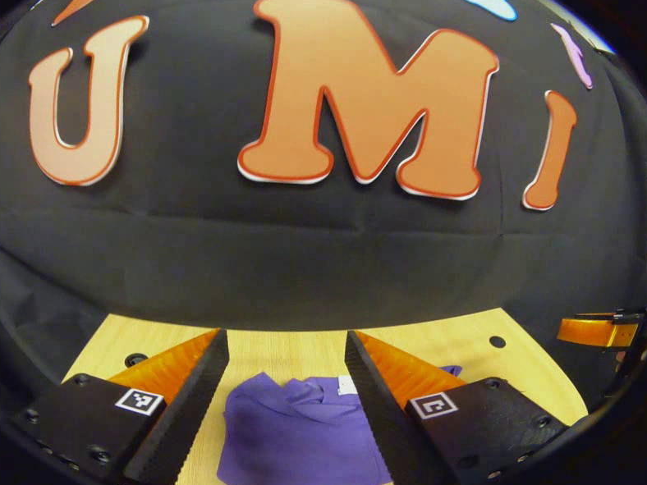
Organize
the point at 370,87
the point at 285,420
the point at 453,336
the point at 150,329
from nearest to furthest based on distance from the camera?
the point at 370,87
the point at 285,420
the point at 150,329
the point at 453,336

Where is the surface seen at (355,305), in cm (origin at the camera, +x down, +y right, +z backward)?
(15.3, 7.1, -54.5)

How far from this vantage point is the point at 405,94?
295 mm

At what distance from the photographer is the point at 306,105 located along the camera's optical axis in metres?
0.293

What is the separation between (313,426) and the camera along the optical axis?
33.7 centimetres

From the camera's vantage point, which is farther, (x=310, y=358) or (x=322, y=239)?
(x=310, y=358)

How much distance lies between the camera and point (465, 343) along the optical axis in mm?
561

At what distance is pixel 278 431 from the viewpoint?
1.045 ft

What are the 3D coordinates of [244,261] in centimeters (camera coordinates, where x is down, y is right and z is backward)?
(3.7, -13.3, -42.9)

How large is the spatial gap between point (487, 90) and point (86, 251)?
0.800 metres

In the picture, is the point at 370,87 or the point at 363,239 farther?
the point at 363,239

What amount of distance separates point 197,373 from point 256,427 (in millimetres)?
363

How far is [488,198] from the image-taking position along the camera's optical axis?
0.406 m

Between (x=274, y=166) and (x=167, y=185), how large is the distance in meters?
0.167

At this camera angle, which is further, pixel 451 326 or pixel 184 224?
pixel 451 326

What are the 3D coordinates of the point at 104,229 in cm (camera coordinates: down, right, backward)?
(-2.3, -38.9, -35.2)

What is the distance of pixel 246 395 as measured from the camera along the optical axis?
1.252 feet

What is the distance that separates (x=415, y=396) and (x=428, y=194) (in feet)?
1.188

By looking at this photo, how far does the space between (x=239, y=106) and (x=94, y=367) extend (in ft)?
2.068

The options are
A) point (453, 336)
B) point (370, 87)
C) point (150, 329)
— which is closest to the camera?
point (370, 87)

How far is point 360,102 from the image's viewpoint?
0.297 m

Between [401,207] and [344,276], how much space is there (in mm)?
177

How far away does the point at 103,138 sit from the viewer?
26.8 centimetres
